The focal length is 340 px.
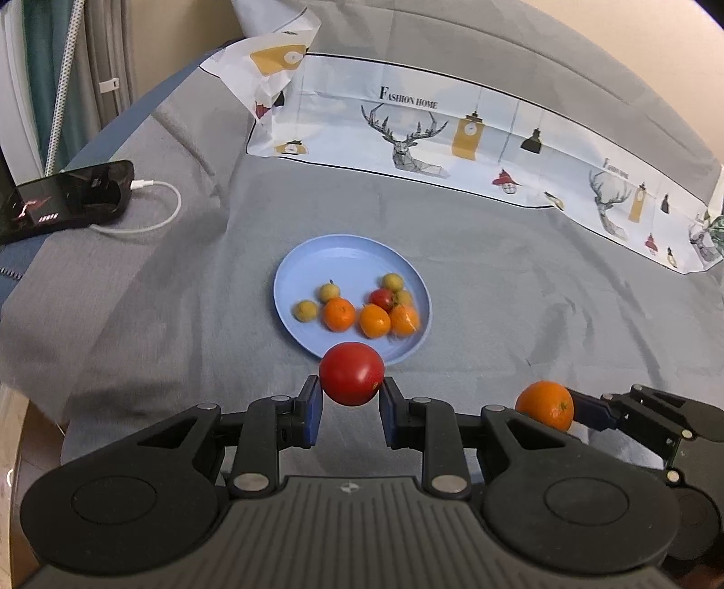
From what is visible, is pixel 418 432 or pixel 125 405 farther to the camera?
pixel 125 405

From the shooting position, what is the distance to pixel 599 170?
0.668 m

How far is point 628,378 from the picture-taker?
1.435 feet

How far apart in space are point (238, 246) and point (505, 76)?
64.9 cm

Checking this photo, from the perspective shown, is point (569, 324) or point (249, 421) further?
point (569, 324)

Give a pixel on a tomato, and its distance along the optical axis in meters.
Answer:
(352, 374), 0.138 meters

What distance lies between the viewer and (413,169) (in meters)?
0.639

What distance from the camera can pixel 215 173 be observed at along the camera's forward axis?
366 mm

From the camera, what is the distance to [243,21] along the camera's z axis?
460 millimetres

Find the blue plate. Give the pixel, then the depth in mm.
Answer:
(317,254), 443 mm

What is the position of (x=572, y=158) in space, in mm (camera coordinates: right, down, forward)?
(553, -364, 663)

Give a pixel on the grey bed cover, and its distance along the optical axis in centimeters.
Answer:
[521, 295], 50.0 centimeters

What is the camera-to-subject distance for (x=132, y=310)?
0.766 feet

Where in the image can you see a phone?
(68,195)

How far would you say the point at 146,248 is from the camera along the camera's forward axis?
252 mm

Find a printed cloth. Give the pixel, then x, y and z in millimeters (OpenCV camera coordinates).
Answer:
(453, 132), at (223, -381, 663)

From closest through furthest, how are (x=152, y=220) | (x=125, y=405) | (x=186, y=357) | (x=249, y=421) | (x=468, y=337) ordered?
(x=249, y=421) < (x=125, y=405) < (x=152, y=220) < (x=186, y=357) < (x=468, y=337)

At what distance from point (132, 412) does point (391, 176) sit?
570 millimetres

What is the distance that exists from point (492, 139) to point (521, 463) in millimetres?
784

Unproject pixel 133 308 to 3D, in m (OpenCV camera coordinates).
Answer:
(-0.181, 0.005, 0.235)

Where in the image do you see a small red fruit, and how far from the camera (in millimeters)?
(381,298), 408 millimeters

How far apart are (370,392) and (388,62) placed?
67.3 cm

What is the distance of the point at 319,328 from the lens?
390 millimetres
